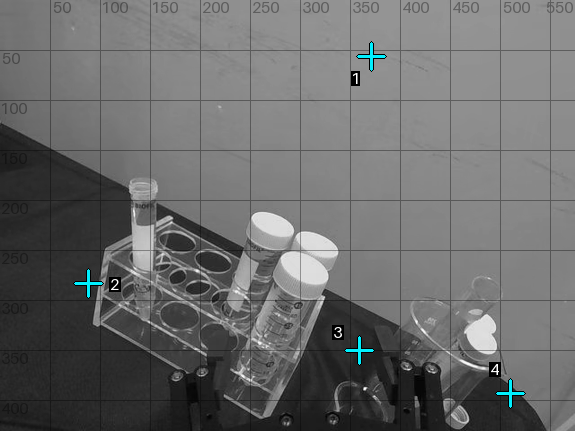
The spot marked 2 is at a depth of 318 millimetres.
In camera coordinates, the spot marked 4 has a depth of 381 millimetres.
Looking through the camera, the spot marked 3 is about 358 millimetres away.
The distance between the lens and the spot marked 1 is 639 millimetres.
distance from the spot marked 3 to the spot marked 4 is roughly 180 millimetres
